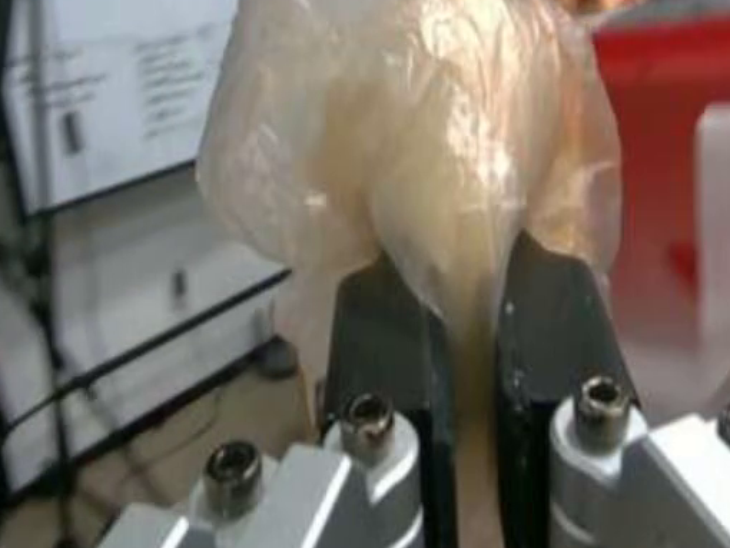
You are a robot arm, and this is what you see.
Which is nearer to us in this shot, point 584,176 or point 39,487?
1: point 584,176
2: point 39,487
1: point 584,176

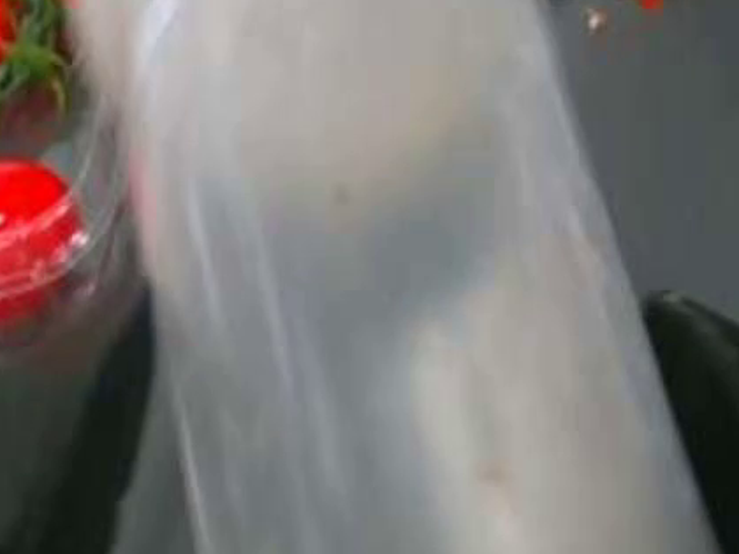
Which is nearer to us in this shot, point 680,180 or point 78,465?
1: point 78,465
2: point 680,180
1: point 78,465

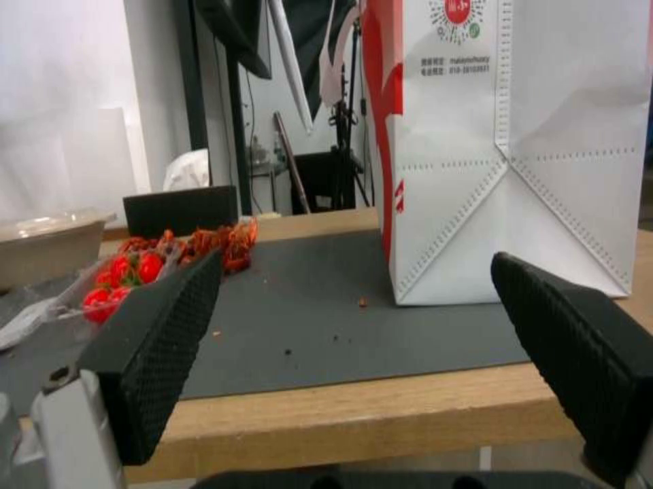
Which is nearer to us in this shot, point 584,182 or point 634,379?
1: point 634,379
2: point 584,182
1: point 634,379

